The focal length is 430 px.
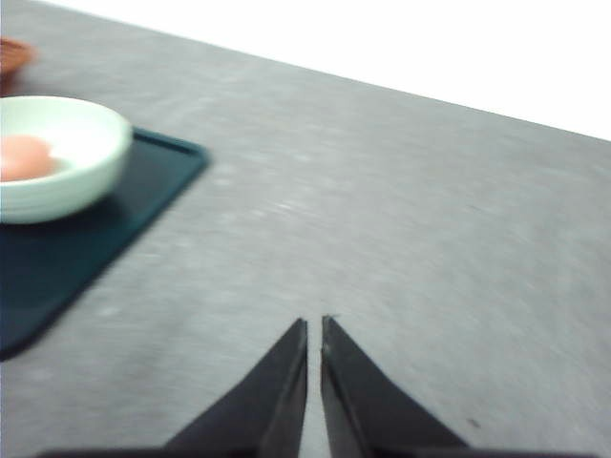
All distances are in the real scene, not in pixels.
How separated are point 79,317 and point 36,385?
0.048 metres

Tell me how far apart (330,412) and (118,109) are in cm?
49.0

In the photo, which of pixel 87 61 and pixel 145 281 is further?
pixel 87 61

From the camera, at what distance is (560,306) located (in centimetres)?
35.2

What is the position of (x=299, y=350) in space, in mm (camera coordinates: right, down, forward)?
(-3, 29, 102)

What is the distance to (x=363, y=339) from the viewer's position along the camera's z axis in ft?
0.972

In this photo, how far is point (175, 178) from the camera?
394 millimetres

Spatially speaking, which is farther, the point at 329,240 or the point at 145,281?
the point at 329,240

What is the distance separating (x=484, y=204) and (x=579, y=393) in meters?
0.218

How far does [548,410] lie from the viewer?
0.898ft

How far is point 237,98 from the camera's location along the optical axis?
571mm

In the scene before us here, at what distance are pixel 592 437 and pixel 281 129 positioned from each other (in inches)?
16.38

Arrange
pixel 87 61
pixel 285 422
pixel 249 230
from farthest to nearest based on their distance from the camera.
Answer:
pixel 87 61 → pixel 249 230 → pixel 285 422

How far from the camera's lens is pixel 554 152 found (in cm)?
59.6

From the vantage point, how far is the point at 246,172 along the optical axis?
437mm

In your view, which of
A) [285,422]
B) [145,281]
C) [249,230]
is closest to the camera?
[285,422]

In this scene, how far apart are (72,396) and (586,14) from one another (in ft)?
2.317

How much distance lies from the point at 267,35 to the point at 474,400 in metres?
0.618

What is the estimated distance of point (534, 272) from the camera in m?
0.382

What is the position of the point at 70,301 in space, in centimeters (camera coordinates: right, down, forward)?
(-15.6, 4.7, 27.8)

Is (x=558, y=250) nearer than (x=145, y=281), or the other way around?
(x=145, y=281)

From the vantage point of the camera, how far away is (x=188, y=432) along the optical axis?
0.234 feet

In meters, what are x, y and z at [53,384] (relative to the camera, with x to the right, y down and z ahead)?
(-0.143, 0.086, 0.238)
